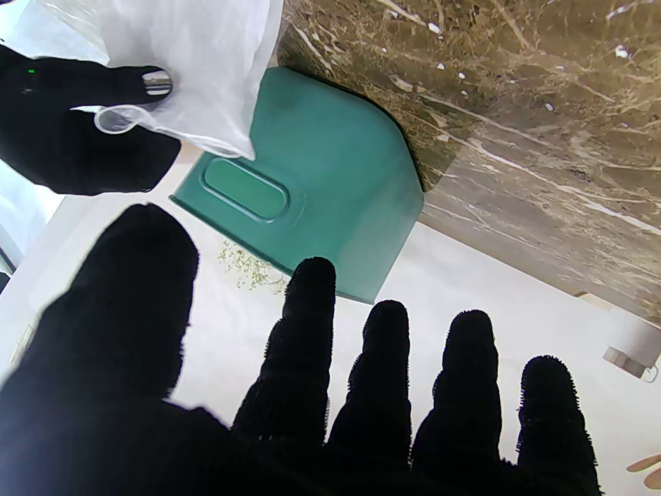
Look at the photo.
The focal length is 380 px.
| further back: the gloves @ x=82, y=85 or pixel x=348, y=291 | Pixel x=348, y=291 |
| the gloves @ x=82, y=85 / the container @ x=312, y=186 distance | 147 millimetres |
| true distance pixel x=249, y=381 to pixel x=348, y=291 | 440 millimetres |
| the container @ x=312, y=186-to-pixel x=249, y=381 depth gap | 438 millimetres |
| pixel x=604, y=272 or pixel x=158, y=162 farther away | Pixel x=604, y=272 |
